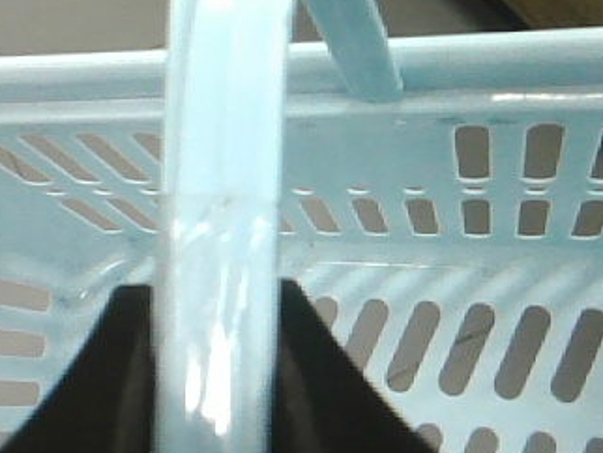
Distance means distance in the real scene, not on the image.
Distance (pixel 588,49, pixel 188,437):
15 cm
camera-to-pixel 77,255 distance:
35 cm
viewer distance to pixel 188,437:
10 cm
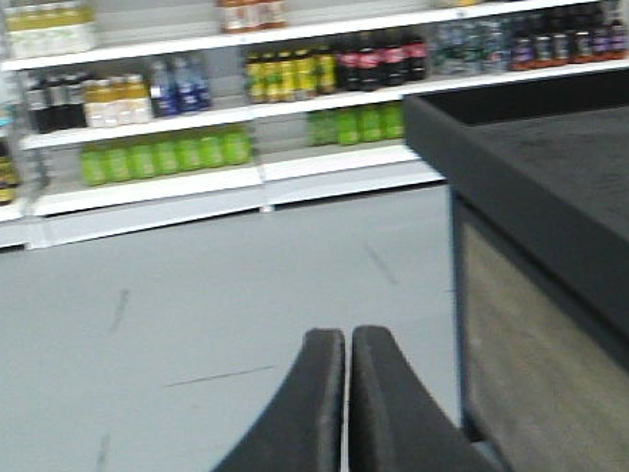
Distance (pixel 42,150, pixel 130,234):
59 cm
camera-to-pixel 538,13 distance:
305 cm
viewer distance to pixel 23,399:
185 cm
